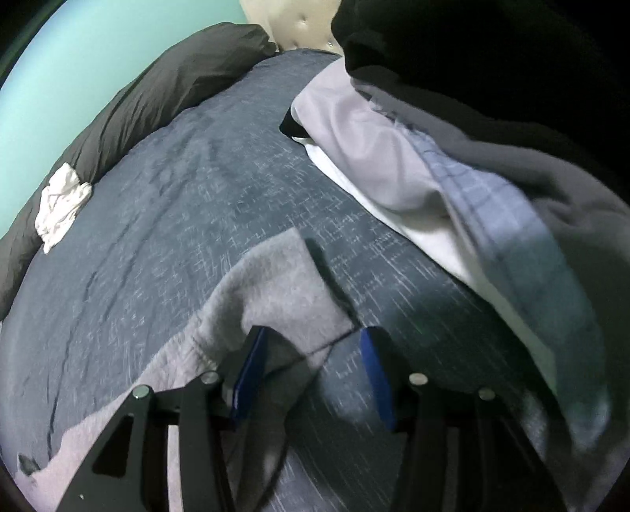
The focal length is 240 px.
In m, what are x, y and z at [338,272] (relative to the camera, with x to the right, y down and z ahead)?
(0.015, 0.001, 0.145)

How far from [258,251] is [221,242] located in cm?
7.5

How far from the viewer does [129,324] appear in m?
0.180

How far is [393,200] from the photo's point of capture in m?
0.106

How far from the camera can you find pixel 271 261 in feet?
0.447

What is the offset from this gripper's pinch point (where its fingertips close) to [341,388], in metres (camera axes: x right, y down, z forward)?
(0.013, 0.022, -0.019)

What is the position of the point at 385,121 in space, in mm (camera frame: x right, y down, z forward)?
(37, -77, 103)

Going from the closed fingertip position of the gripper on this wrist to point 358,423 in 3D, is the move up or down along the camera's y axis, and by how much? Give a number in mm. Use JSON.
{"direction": "down", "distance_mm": 36}

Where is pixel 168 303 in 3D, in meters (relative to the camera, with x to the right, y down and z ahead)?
(-0.123, 0.028, 0.178)

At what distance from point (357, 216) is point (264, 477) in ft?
0.563

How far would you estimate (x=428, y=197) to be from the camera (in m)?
0.083

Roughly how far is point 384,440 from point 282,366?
0.065 m

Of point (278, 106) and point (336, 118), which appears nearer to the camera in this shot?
point (336, 118)

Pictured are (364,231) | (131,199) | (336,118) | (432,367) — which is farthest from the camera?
(131,199)

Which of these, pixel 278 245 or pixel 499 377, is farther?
pixel 278 245

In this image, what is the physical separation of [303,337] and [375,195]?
84 millimetres

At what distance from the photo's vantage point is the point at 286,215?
0.186 m

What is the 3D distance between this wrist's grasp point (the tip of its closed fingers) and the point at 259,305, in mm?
35

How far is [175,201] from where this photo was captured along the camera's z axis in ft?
0.869

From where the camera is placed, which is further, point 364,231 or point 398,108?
point 364,231

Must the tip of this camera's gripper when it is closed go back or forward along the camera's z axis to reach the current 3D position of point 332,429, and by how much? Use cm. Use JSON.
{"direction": "back", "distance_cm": 2.9}

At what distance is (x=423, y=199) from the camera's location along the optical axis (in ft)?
0.287

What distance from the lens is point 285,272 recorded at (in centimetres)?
13.5

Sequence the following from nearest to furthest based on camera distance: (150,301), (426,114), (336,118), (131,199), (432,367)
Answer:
1. (426,114)
2. (432,367)
3. (336,118)
4. (150,301)
5. (131,199)

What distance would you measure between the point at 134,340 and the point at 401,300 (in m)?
0.219

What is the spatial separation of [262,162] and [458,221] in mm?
232

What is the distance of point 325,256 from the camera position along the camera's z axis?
154 mm
